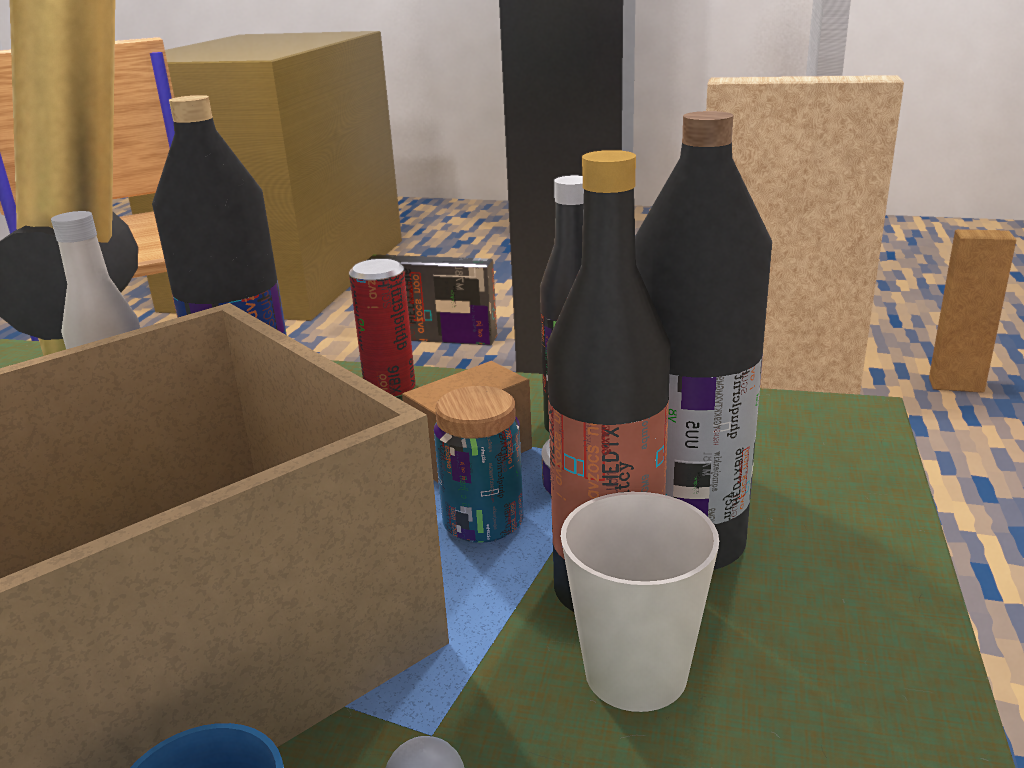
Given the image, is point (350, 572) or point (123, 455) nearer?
point (350, 572)

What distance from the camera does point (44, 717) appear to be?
419 millimetres

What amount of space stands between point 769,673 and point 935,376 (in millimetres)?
1819

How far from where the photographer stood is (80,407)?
63.6 cm

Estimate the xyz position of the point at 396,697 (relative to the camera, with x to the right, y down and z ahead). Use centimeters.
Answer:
(-7.1, 19.2, 55.1)

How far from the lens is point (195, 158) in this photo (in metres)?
0.71

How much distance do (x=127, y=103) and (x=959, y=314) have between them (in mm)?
1971

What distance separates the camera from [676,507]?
21.42 inches

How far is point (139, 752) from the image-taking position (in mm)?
460

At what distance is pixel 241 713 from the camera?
496 mm

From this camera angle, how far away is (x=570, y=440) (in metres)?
0.56

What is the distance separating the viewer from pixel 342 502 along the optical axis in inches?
19.53

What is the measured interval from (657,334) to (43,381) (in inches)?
16.28

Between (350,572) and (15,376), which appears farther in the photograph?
(15,376)

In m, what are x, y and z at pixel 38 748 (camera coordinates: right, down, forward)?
(-0.222, 0.171, 0.422)

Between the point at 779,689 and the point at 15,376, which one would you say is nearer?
the point at 779,689

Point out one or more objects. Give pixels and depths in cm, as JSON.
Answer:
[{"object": "jar", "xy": [479, 463], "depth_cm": 65.1}, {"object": "bottle", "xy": [709, 323], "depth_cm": 56.2}]

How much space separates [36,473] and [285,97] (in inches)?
81.78
